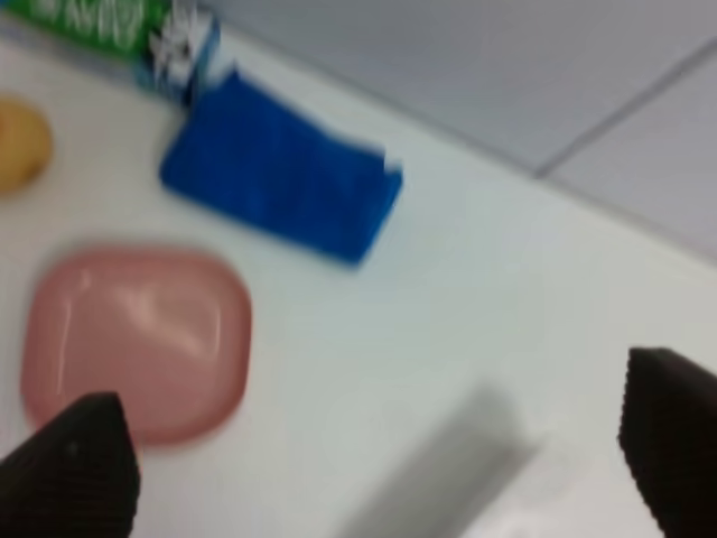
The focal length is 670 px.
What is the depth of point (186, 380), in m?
0.433
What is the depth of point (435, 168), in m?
0.535
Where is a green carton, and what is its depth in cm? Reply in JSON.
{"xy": [101, 22], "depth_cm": 45.3}
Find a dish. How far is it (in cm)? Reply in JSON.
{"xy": [134, 342], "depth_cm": 43.3}
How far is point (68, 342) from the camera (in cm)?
42.5
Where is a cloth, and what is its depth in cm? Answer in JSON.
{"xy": [280, 168], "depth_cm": 45.7}
